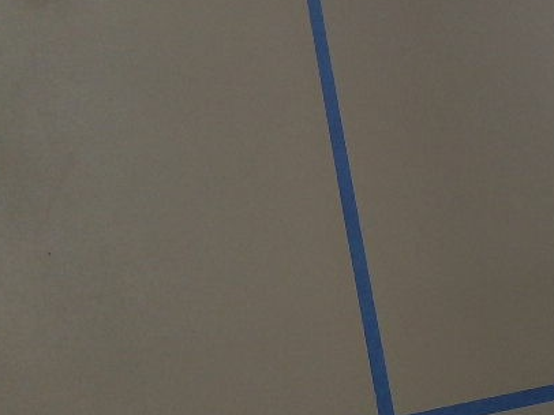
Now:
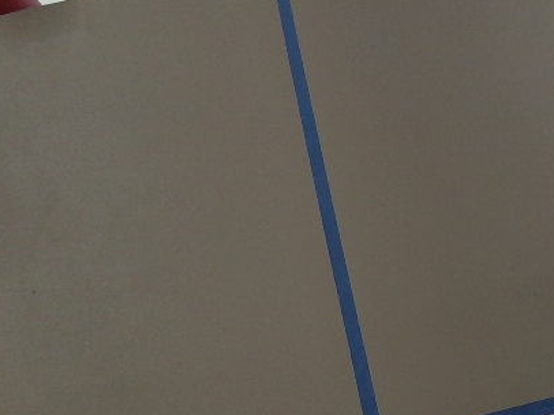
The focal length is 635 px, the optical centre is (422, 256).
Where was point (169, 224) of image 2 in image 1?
[187, 192]
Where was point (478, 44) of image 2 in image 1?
[504, 22]
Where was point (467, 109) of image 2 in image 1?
[491, 89]
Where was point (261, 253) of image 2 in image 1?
[278, 225]
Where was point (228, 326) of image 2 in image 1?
[243, 297]
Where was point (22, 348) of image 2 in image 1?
[36, 310]
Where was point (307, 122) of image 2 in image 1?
[329, 94]
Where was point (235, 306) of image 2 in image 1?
[250, 277]
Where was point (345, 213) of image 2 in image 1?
[364, 189]
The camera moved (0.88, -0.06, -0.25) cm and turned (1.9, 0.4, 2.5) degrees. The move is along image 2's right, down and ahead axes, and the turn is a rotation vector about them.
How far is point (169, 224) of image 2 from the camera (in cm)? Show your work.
Match in image 1: (187, 192)
Lens distortion: small
With the camera's turn undone = (187, 192) rotated by (-1.9, -0.4, -2.5) degrees = (180, 223)
Disparity in x = 180 - 169 = 11 px
Pixels from centre = 180 - 422 = -242 px
Depth = (focal length * move right - pixels from centre * move ahead) / disparity = (635 * 0.88 - (-242) * (-0.25)) / 11 = (558.8 - 60.5) / 11 = 498.3 / 11 = 45.3 cm
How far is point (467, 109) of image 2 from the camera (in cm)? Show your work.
Match in image 1: (491, 89)
Lens distortion: small
With the camera's turn undone = (491, 89) rotated by (-1.9, -0.4, -2.5) degrees = (479, 109)
Disparity in x = 479 - 467 = 12 px
Pixels from centre = 479 - 422 = 57 px
Depth = (focal length * move right - pixels from centre * move ahead) / disparity = (635 * 0.88 - 57 * (-0.25)) / 12 = (558.8 - (-14.25)) / 12 = 573.05 / 12 = 47.8 cm
